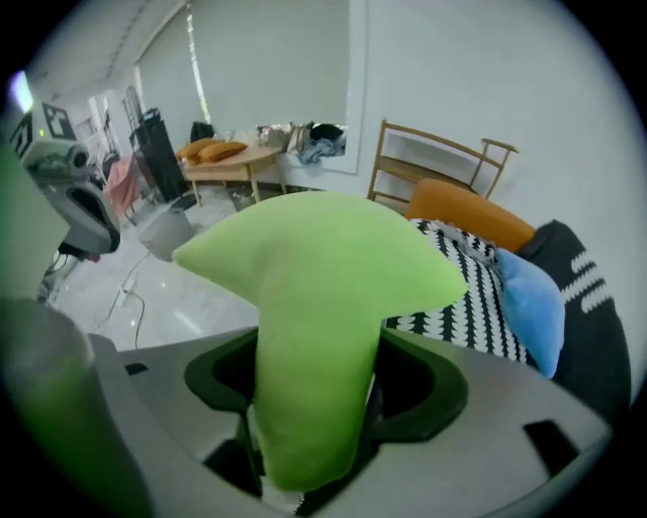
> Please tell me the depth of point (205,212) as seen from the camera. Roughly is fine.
1.23 meters
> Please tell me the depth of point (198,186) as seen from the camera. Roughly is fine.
1.70 meters
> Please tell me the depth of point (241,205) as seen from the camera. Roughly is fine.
1.12 meters
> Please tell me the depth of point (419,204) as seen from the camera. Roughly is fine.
0.46 meters
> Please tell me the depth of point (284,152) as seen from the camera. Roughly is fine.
1.15 meters
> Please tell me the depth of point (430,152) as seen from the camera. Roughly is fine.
0.79 meters
